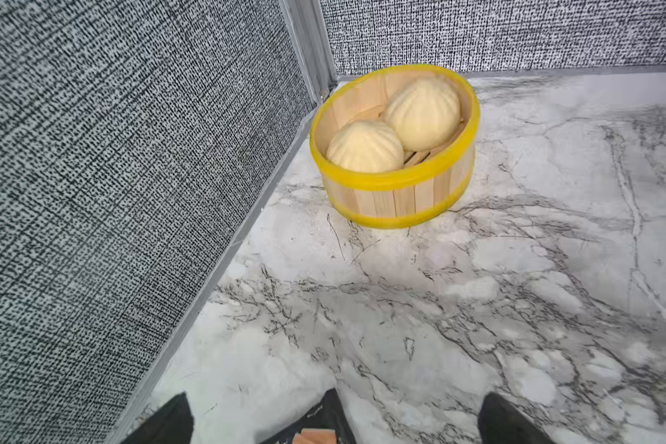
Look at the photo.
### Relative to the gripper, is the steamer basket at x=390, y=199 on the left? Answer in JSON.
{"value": false}

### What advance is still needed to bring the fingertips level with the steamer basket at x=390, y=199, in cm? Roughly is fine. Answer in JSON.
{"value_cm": 18}

